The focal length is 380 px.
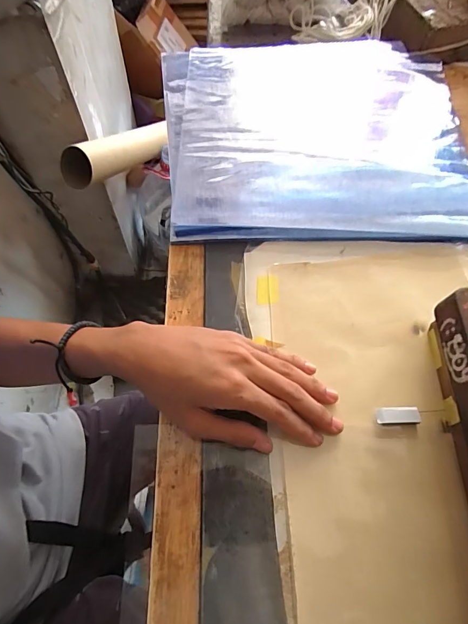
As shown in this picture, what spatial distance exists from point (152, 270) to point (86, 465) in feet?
3.17

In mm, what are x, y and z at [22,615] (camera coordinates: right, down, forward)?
(-229, 328, 382)

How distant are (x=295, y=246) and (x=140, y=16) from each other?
1205 mm

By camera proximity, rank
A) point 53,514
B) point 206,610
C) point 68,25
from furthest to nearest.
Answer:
point 68,25 > point 53,514 > point 206,610

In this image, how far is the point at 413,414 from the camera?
0.30 meters

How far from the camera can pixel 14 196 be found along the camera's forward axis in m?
0.88

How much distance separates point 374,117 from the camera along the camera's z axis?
55.0 centimetres

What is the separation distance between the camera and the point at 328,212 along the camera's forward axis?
37.7cm

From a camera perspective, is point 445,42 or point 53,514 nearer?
point 53,514

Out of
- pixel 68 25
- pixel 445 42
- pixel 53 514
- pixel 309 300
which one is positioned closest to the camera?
pixel 309 300

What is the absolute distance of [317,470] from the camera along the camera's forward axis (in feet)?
0.94

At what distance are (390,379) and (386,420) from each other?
38 mm

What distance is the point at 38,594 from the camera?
405 millimetres

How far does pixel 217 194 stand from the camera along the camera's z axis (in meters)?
0.38

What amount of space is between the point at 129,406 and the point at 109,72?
887 millimetres

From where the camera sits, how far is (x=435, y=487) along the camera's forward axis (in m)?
0.28

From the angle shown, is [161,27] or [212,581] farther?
[161,27]

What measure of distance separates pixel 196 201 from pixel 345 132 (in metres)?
0.31

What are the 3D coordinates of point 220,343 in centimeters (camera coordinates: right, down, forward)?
(-1.1, 2.5, 28.8)

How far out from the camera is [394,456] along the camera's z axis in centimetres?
29.2

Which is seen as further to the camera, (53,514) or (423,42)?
(423,42)

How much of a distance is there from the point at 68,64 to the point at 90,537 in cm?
83.3

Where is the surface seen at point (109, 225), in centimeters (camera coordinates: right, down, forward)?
(-36.9, -25.0, 109.4)
